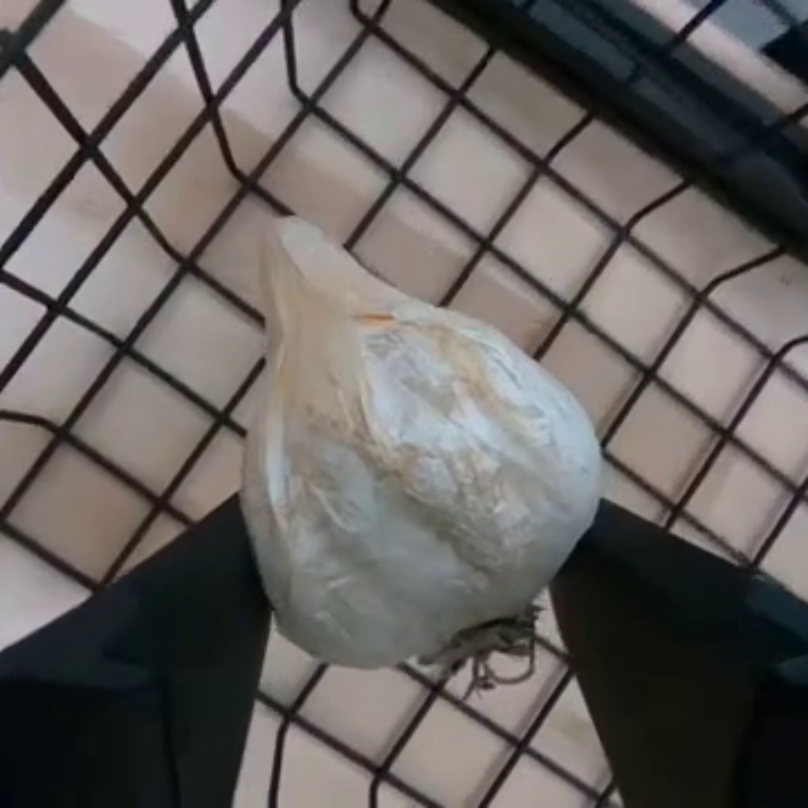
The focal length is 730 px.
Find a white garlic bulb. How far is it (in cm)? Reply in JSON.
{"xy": [407, 481], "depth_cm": 7.6}
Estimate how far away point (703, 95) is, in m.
0.174
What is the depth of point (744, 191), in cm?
18.6
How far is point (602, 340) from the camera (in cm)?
19.2
